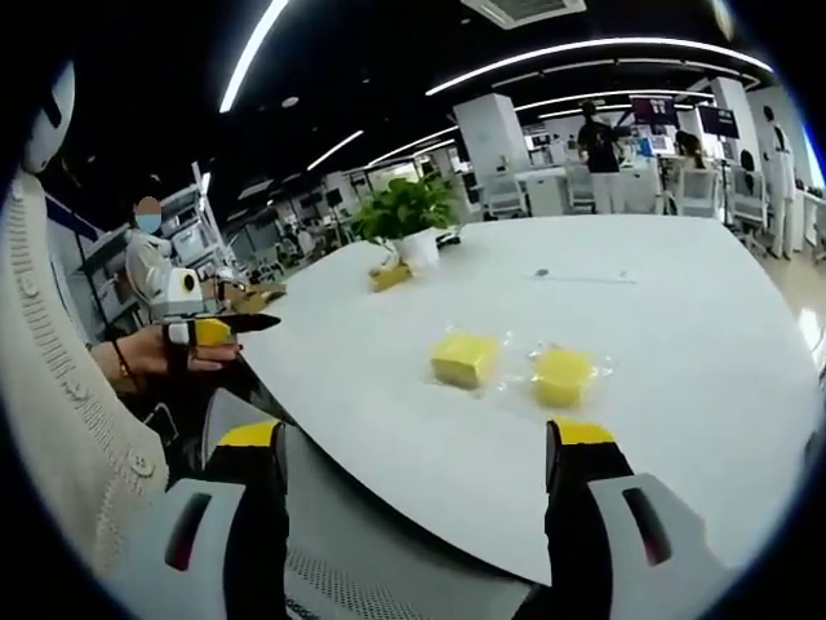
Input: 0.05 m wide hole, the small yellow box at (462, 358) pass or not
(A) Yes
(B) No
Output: B
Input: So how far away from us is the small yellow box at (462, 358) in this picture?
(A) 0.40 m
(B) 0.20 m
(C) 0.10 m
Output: A
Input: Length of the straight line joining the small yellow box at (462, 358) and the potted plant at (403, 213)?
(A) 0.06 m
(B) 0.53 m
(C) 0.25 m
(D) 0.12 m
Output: B
